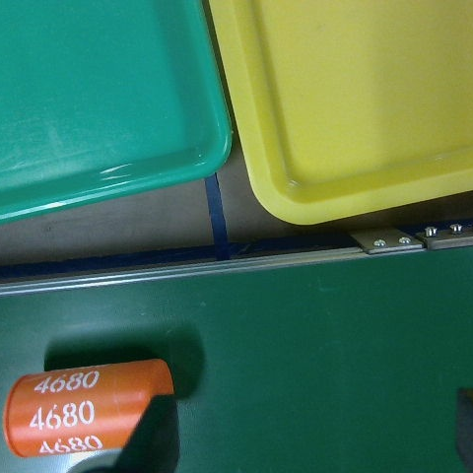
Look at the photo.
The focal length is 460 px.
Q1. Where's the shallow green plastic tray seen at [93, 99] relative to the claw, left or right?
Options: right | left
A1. left

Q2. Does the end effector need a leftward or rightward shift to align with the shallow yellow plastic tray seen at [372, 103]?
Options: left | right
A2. right

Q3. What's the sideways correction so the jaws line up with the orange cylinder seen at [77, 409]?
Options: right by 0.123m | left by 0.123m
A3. left by 0.123m

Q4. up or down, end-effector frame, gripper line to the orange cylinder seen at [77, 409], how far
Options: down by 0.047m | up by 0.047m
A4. down by 0.047m

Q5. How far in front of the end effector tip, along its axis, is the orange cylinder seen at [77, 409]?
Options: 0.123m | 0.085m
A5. 0.085m

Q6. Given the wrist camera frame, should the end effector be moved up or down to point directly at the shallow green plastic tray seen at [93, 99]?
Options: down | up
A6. up

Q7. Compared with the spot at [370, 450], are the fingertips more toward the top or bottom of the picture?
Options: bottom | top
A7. top

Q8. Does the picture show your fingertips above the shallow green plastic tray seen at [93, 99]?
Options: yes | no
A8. no

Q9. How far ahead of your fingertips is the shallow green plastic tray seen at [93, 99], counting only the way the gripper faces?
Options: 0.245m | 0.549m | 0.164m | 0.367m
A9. 0.164m

